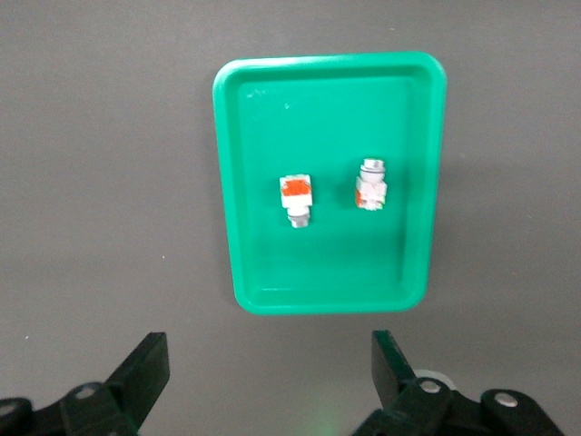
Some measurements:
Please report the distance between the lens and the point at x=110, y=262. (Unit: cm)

50.5 centimeters

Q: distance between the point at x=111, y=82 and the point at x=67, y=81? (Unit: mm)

53 millimeters

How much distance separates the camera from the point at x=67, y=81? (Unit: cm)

42.2 centimeters

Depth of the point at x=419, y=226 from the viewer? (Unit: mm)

451 millimeters

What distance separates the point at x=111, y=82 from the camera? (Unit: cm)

42.2 centimeters

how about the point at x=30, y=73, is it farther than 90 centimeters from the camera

No

